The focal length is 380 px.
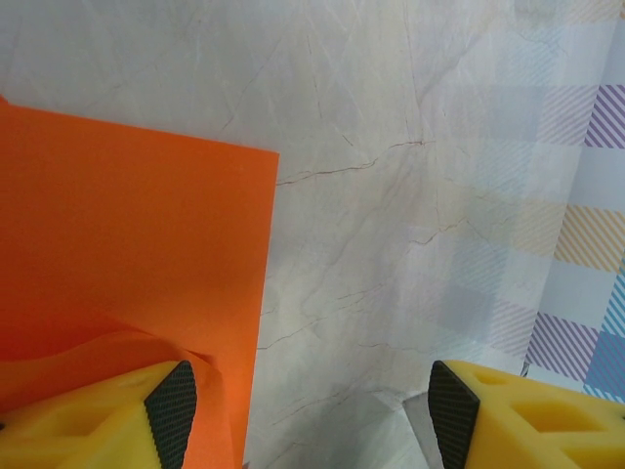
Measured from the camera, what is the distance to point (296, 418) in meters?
0.141

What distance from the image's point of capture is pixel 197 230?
88mm

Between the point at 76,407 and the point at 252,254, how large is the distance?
51 mm

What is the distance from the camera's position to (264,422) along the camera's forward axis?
4.99 inches

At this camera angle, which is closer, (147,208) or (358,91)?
(147,208)

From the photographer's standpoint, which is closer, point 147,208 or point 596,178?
point 147,208

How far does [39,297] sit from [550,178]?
0.449 metres

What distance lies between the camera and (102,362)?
77 millimetres

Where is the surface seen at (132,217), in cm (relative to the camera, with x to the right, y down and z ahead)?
(-3.5, -0.4, 7.6)

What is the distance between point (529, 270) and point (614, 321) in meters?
0.240

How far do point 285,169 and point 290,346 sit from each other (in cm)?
5.9

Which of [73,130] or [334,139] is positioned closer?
[73,130]

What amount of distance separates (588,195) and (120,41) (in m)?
0.649

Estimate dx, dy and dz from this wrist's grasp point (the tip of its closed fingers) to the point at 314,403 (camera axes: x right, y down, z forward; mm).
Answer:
(2, 29, 55)

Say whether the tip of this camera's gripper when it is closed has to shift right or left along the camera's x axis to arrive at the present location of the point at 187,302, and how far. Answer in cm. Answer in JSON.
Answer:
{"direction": "left", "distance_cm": 2.9}

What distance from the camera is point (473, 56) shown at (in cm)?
18.2

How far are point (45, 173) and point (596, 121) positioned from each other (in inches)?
26.29

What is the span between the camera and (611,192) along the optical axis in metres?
0.532

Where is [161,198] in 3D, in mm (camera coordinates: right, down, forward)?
(-30, -8, 79)

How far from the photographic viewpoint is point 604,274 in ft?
1.786

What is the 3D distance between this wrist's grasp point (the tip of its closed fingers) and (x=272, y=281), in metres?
0.032

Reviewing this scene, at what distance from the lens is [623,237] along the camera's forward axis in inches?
20.84

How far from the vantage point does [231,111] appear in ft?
0.294

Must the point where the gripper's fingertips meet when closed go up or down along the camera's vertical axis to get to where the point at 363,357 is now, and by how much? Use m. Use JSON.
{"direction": "down", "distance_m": 0.019}

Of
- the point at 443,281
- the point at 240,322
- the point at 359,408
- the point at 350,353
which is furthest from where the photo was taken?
the point at 443,281

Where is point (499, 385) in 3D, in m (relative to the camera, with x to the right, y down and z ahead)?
(0.038, 0.029, 0.074)

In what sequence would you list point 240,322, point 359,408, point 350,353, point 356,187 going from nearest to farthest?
point 240,322
point 356,187
point 350,353
point 359,408
